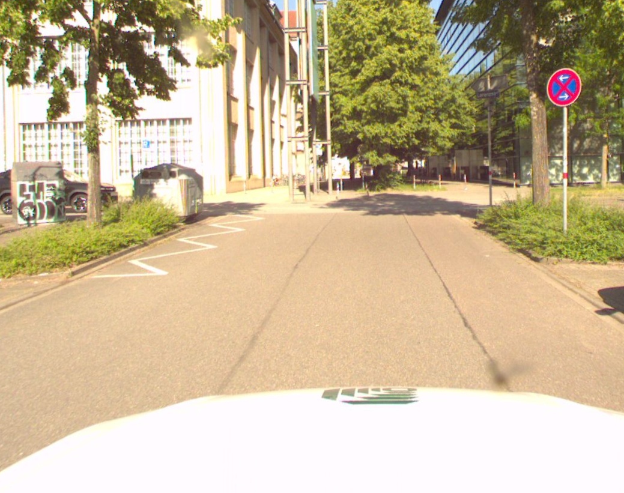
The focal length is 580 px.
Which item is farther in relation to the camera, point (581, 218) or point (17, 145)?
point (17, 145)

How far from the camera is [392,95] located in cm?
3062

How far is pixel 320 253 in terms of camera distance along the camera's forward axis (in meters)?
10.4

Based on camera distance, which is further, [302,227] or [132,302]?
[302,227]

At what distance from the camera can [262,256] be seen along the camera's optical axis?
1049 centimetres

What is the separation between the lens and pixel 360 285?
24.9ft

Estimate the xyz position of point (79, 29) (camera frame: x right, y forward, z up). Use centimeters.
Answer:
(-480, 1211, 450)

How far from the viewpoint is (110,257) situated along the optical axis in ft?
36.0

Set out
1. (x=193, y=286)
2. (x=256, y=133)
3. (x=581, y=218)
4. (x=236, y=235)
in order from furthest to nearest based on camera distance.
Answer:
1. (x=256, y=133)
2. (x=236, y=235)
3. (x=581, y=218)
4. (x=193, y=286)

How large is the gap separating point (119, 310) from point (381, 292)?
10.1 feet

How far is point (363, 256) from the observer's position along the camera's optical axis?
992 centimetres

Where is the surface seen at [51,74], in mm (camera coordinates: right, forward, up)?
(-5204, 11892, 3469)

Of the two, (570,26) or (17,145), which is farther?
(17,145)

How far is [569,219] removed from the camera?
10111 millimetres

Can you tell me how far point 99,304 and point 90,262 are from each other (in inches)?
118

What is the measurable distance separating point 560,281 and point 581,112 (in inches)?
982

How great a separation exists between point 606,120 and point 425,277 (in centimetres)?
2575

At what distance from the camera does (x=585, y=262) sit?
836 centimetres

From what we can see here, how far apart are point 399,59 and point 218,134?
1214 cm

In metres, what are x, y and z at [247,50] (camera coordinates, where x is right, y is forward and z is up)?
(-4.85, 44.00, 15.00)

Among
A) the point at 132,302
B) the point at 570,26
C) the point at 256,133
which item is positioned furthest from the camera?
the point at 256,133

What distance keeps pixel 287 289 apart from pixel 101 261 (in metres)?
4.50

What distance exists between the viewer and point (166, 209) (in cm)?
1447
